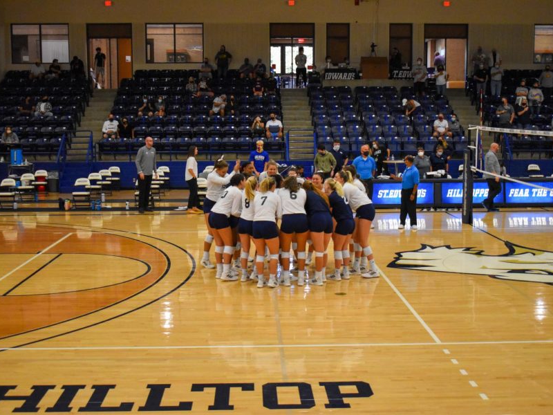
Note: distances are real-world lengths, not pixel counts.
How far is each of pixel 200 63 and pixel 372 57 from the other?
7.58m

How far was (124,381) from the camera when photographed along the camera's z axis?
6.97 meters

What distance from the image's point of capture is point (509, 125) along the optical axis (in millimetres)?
25670

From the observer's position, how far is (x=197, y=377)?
23.1 ft

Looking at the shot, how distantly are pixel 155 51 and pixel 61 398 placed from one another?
26.9 meters

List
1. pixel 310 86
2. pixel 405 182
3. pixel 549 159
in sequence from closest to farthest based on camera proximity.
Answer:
pixel 405 182
pixel 549 159
pixel 310 86

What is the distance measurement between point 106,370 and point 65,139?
19.4 metres

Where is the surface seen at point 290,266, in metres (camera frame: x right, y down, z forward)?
(0.24, 1.01, 12.16)

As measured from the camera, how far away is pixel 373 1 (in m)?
31.2

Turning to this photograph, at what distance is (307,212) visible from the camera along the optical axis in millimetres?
10622

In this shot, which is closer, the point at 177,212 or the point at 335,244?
the point at 335,244

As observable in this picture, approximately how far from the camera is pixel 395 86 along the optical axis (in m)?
30.1

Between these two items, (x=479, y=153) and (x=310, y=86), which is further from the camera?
(x=310, y=86)

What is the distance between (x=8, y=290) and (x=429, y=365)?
6571mm

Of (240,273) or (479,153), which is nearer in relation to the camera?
(240,273)

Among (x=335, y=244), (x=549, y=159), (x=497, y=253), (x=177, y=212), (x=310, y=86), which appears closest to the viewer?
(x=335, y=244)

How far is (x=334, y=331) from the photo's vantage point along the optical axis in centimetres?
856

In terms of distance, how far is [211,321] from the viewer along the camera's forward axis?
903cm

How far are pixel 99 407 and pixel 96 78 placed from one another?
27783mm

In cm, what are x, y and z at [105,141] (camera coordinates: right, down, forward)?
(-606, -234, 2531)

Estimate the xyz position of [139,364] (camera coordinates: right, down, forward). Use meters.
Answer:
(-1.42, 1.63, 7.44)

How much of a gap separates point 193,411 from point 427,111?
74.2ft

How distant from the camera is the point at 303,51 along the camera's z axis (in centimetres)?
3038
